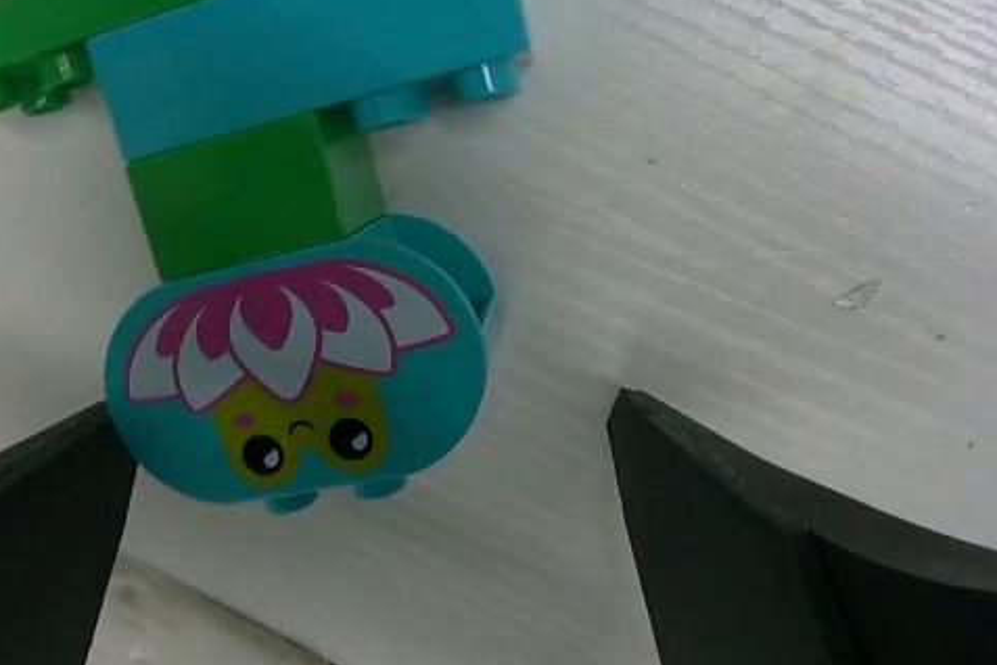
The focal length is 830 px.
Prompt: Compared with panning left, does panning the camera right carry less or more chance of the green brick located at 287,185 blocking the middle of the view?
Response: less

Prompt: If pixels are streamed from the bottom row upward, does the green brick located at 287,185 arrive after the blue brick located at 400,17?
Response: no

